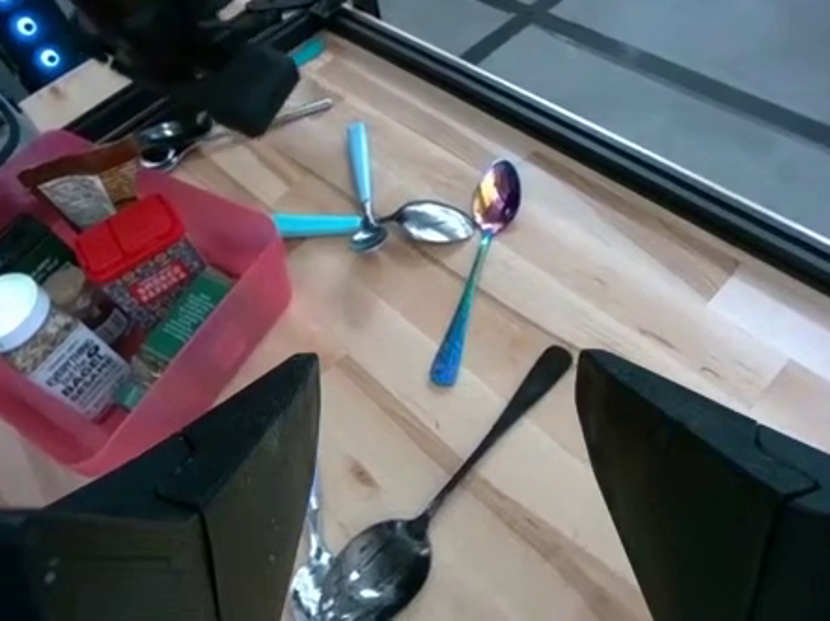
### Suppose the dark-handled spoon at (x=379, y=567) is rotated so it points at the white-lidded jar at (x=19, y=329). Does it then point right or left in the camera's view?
left

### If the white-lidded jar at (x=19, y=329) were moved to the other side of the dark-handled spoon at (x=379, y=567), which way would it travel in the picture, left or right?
right

